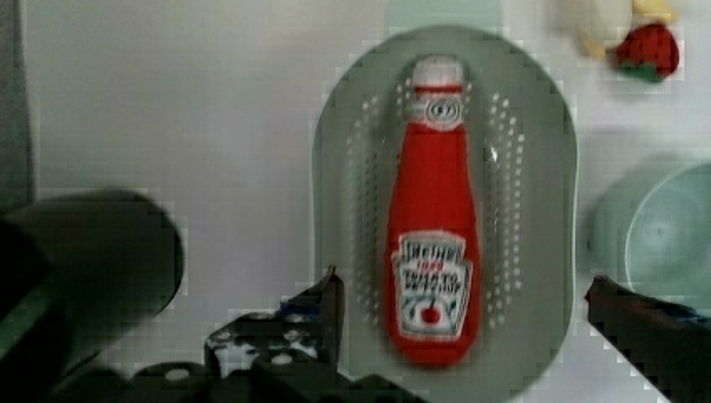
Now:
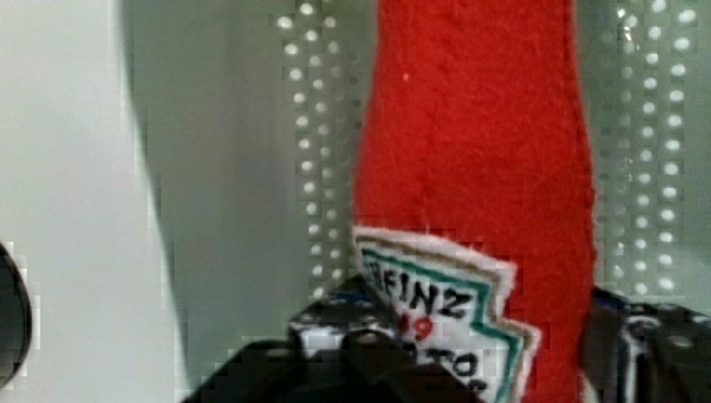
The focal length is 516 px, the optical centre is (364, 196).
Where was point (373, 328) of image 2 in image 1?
on the gripper
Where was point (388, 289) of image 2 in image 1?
moved
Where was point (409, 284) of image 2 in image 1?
moved
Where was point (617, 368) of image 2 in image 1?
on the gripper
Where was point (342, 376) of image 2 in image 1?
on the gripper
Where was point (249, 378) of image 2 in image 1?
on the gripper
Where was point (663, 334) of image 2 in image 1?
on the gripper
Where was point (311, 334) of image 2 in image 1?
moved
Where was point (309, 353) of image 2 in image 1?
on the gripper
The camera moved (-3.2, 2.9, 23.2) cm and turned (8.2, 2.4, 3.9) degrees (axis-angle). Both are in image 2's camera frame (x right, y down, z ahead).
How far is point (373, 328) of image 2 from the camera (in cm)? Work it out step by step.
Match in image 1: it moves with the camera, so can't triangulate
Depth ≈ 11.7 cm
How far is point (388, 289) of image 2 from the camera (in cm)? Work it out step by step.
Match in image 1: it moved, so can't triangulate
Depth ≈ 13.1 cm
